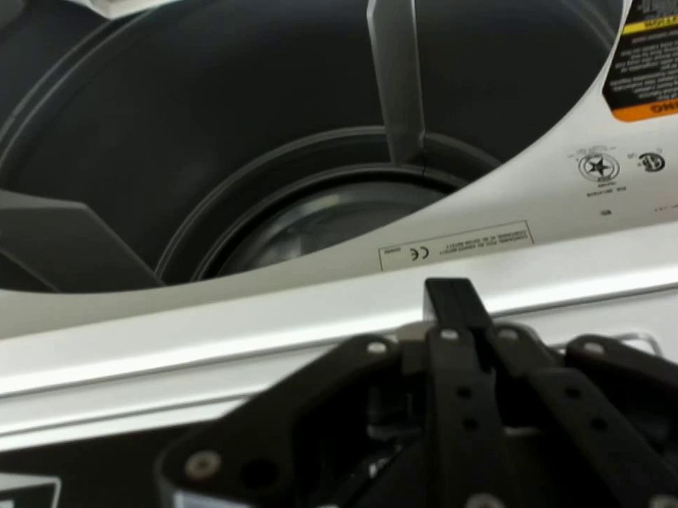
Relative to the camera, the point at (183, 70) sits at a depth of 76.0 cm.
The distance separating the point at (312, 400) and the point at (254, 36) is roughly 75.9 cm.
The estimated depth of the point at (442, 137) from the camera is 93.7 cm.
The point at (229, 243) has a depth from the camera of 101.9 cm.
